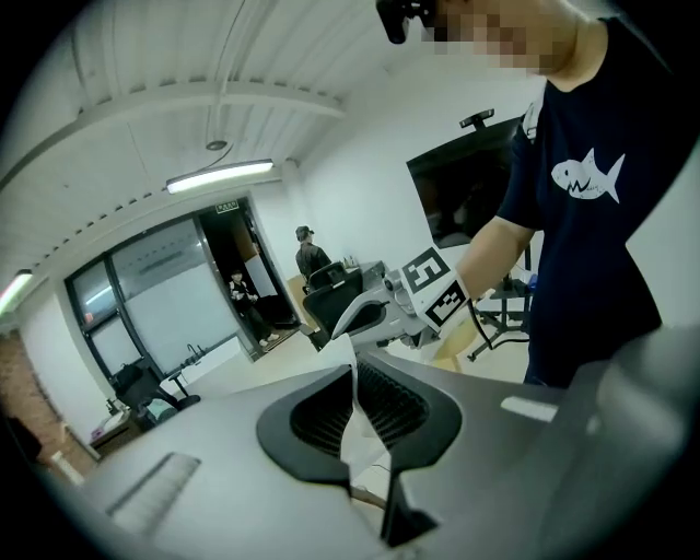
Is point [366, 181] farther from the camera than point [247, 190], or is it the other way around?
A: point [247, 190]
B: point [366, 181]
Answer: A
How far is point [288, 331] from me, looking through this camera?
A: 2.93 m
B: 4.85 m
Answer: A
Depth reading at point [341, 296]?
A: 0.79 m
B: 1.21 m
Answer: B
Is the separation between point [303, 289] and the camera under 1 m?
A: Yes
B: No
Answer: B
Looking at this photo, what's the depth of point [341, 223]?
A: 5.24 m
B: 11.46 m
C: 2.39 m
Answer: C
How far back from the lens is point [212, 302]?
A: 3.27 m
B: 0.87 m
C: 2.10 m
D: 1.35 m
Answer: C
